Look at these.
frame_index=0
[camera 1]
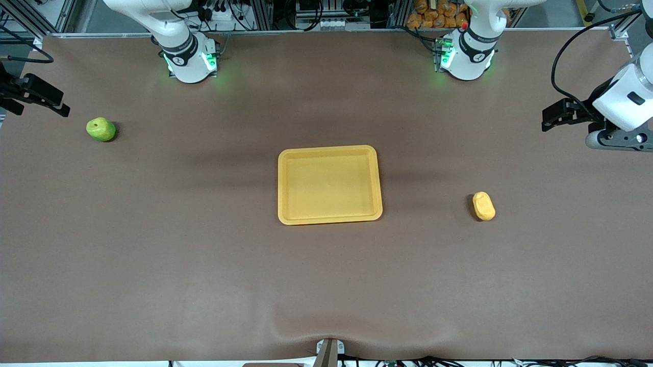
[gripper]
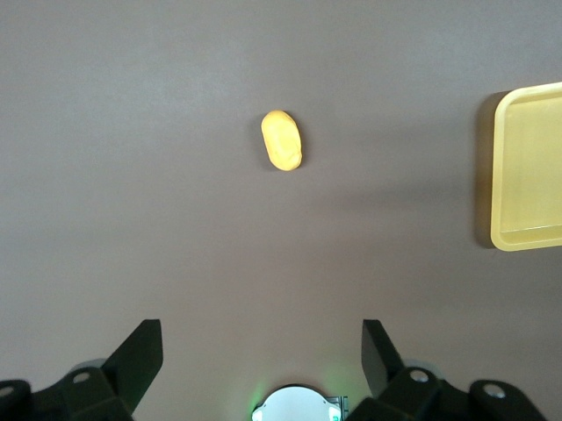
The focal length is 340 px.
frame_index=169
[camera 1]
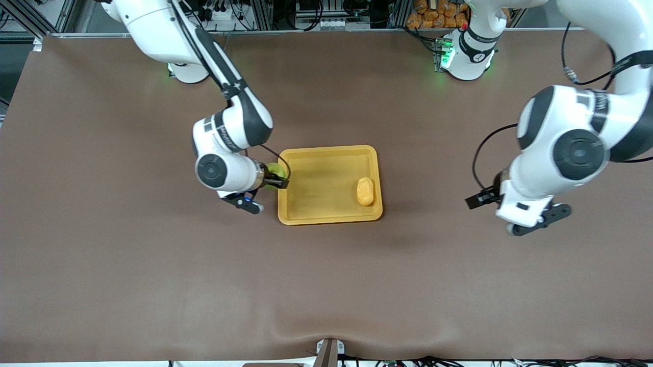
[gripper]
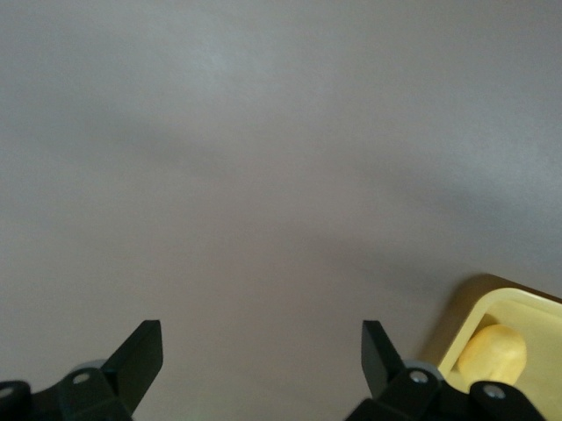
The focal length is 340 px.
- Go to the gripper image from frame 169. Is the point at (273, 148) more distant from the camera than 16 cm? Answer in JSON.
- {"estimate": true}
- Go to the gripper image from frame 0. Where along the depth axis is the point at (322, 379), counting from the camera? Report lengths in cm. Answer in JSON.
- {"estimate_cm": 67.9}
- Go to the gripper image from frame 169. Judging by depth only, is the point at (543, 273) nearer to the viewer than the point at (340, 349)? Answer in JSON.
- {"estimate": true}
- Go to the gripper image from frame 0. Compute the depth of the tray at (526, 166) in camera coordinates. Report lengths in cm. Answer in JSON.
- {"estimate_cm": 54.0}
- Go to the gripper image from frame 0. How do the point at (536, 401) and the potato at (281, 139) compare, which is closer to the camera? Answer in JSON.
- {"estimate": "potato at (281, 139)"}
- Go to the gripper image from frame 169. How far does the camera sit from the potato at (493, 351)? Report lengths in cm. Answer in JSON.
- {"estimate_cm": 37.4}
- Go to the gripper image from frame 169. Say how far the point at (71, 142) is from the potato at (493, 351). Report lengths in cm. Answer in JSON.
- {"estimate_cm": 56.5}
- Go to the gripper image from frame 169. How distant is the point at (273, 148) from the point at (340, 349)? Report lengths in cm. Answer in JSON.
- {"estimate_cm": 28.2}
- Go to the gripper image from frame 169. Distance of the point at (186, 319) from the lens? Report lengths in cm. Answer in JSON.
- {"estimate_cm": 48.2}
